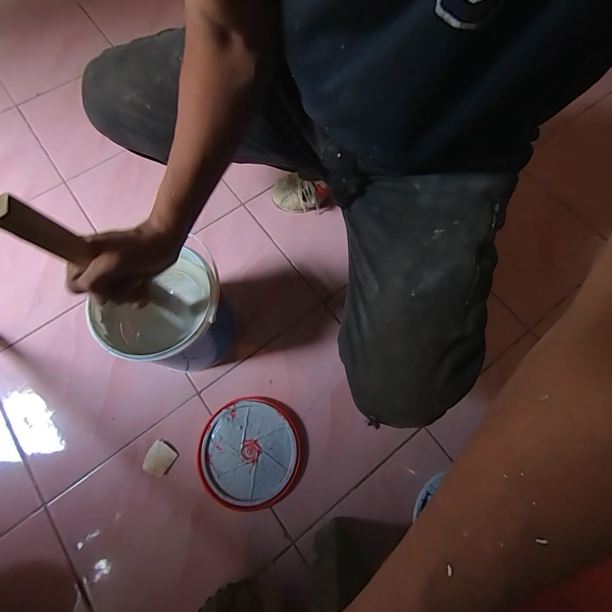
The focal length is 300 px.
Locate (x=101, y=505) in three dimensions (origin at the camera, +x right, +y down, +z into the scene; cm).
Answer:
(-34.7, 33.9, 51.6)

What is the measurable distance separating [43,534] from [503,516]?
697 mm

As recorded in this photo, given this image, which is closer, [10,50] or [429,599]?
[429,599]

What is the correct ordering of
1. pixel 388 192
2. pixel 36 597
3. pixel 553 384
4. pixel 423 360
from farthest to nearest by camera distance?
1. pixel 36 597
2. pixel 388 192
3. pixel 423 360
4. pixel 553 384

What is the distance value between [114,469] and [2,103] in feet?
3.15

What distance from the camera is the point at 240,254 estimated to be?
0.66 meters

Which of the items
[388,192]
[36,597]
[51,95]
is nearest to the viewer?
[388,192]

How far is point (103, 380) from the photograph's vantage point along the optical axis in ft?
1.90

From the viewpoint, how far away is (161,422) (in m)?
0.56

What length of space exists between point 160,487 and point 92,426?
6.67 inches

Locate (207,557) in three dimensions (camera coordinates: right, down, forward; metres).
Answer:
(-0.160, 0.407, 0.493)

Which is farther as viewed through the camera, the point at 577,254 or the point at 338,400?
the point at 577,254

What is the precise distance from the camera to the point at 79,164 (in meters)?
0.73

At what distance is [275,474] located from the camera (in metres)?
0.53

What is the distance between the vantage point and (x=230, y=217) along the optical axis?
69.2 centimetres

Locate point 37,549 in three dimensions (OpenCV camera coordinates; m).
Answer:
(-0.436, 0.395, 0.493)

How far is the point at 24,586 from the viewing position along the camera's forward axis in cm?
47.6

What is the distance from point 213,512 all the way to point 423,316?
48.4cm

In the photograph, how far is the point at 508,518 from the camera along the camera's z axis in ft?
0.42

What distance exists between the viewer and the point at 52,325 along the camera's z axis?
0.61 m

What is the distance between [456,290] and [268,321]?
38.7cm

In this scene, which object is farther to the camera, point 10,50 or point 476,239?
point 10,50

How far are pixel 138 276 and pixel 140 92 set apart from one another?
26.6 cm
